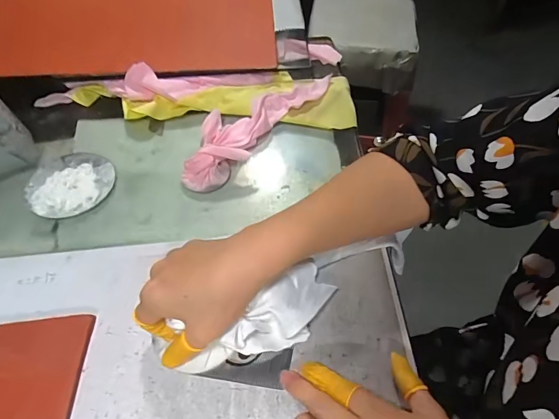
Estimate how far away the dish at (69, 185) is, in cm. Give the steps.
Edge pixels: (27, 203), (115, 168)
Physical size ≈ 10.0 cm
Size in the image = sqrt((115 - 27)^2 + (203 - 168)^2) = 95 px
Focal length ≈ 370 px
Depth = focal length * physical size / size in the image = 370 * 10.0 / 95 = 38.9 cm
